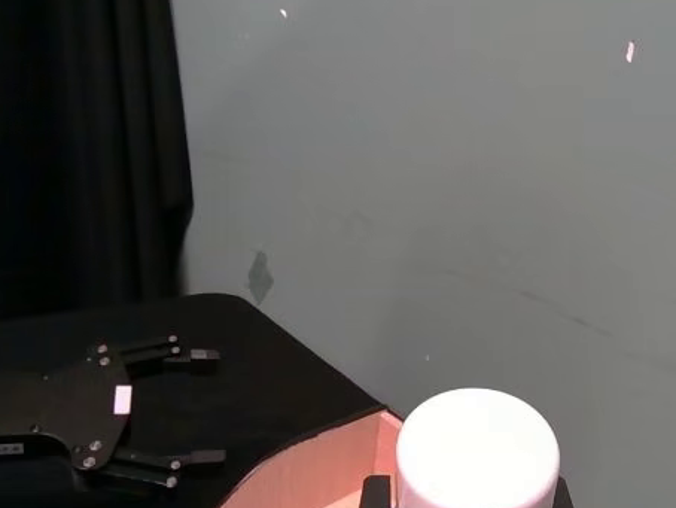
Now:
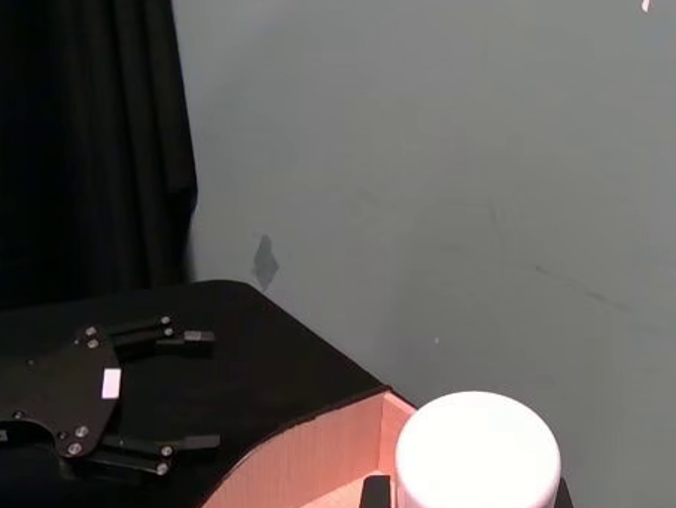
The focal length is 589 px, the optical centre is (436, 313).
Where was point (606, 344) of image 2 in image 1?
[589, 367]
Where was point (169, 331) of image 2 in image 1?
[175, 349]
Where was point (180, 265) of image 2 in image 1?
[174, 278]
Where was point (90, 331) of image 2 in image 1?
[101, 349]
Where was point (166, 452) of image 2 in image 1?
[174, 465]
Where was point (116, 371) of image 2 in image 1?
[127, 388]
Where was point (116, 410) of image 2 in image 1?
[127, 425]
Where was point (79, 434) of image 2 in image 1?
[93, 448]
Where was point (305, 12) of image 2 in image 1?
[307, 41]
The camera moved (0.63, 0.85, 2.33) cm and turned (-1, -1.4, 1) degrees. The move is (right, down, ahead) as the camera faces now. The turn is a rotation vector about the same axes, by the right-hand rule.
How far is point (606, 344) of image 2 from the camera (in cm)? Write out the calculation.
Same point in image 1: (589, 367)
Lens distortion: small
Corrected for the turn = (589, 367) rotated by (1, 1.4, -1) degrees = (605, 354)
Shift in y = 354 − 344 = 10 px
Pixels from centre = 354 − 313 = 41 px
Depth = (focal length × move down − pixels from centre × move ahead) / shift = (589 × 0.85 − 41 × 2.33) / 10 = (500.65 − 95.53) / 10 = 405.12 / 10 = 40.5 cm
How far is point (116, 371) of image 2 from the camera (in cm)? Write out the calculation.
Same point in image 1: (127, 388)
Lens distortion: small
Corrected for the turn = (127, 388) rotated by (1, 1.4, -1) degrees = (147, 382)
Shift in x = 147 − 116 = 31 px
Pixels from centre = 147 − 436 = -289 px
Depth = (focal length × move right − pixels from centre × move ahead) / shift = (589 × 0.63 − (-289) × 2.33) / 31 = (371.07 − (-673.37)) / 31 = 1044.44 / 31 = 33.7 cm
